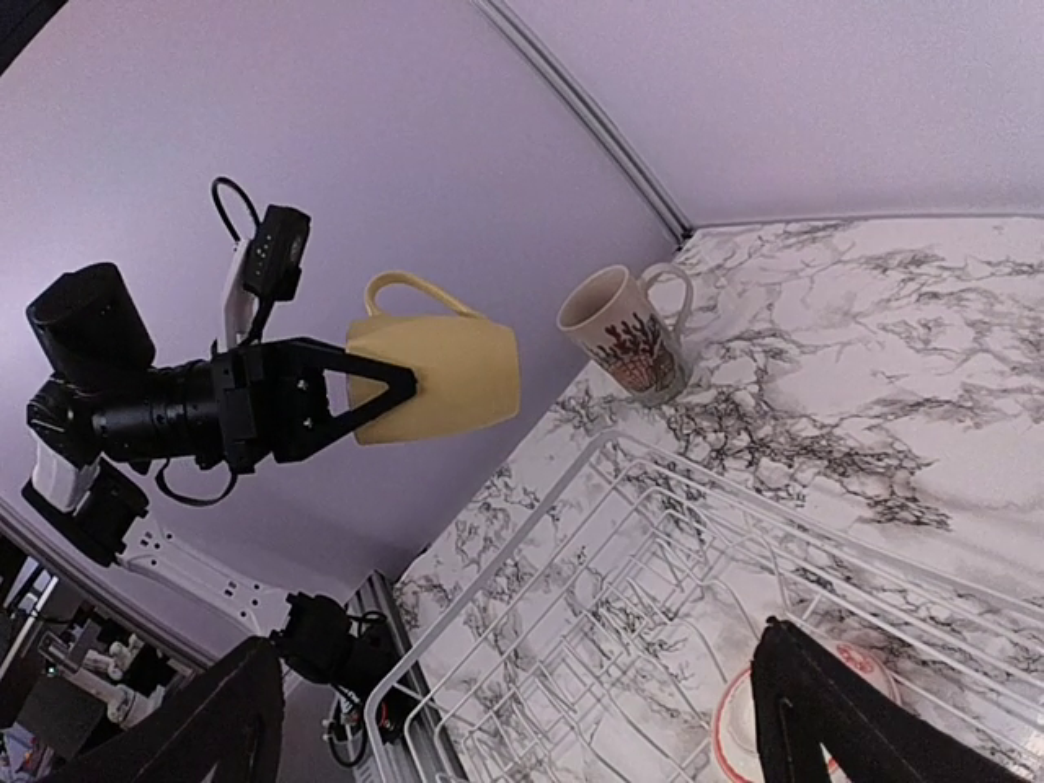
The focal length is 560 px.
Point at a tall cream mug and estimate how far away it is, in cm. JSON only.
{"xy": [462, 354], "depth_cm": 31.5}
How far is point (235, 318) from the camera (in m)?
0.293
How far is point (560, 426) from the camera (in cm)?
71.9
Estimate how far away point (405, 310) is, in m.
0.749
